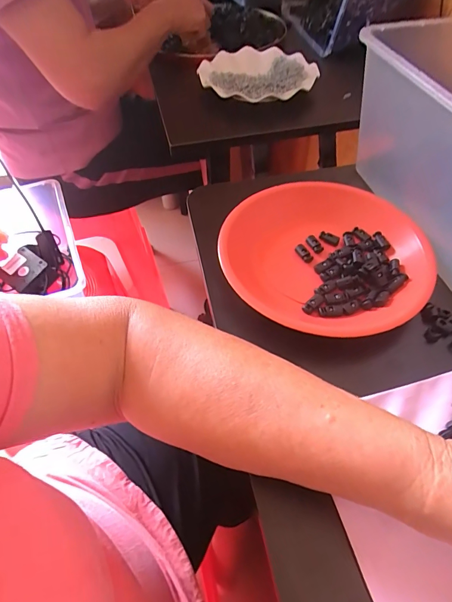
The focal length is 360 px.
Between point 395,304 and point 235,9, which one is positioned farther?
point 235,9

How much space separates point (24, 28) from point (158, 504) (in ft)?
2.00

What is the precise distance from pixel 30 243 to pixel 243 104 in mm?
501

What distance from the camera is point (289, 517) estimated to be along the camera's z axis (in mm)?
230

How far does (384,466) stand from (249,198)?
0.29 metres

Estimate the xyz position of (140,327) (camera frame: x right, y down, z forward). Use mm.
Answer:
(-60, 18, 254)

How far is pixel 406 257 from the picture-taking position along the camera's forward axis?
347 mm

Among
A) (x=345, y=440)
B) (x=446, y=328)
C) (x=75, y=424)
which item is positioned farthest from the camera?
(x=446, y=328)

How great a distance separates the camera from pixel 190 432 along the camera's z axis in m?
0.23

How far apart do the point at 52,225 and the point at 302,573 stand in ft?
2.41

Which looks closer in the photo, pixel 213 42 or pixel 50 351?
pixel 50 351

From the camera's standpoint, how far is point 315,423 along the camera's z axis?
0.20 m

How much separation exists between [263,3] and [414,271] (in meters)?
0.80

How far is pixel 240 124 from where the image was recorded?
602 millimetres

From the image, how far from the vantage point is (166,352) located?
0.794 feet

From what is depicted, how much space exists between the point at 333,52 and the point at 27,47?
1.674 feet

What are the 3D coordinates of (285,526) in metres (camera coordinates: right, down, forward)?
(0.037, 0.141, 0.229)

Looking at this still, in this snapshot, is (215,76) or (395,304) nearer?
(395,304)

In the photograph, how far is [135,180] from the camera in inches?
33.38

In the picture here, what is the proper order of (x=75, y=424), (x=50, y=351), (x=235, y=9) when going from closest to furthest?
(x=50, y=351) → (x=75, y=424) → (x=235, y=9)

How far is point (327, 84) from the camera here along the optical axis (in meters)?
0.71

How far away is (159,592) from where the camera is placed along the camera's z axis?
11.01 inches

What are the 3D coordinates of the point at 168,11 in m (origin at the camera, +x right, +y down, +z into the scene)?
(-0.098, -0.493, 0.621)
